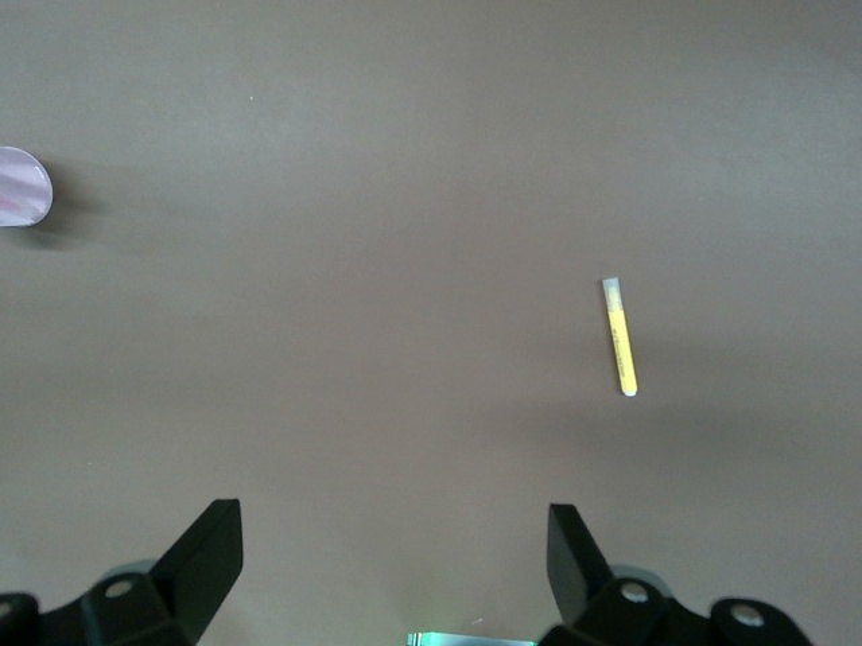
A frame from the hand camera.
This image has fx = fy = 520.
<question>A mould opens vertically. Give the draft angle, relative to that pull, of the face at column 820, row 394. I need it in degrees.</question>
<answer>Roughly 90°.</answer>
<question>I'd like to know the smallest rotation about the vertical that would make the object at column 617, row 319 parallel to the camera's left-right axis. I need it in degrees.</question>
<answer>Roughly 75°.</answer>
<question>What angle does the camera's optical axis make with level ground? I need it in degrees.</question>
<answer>Roughly 77°.</answer>
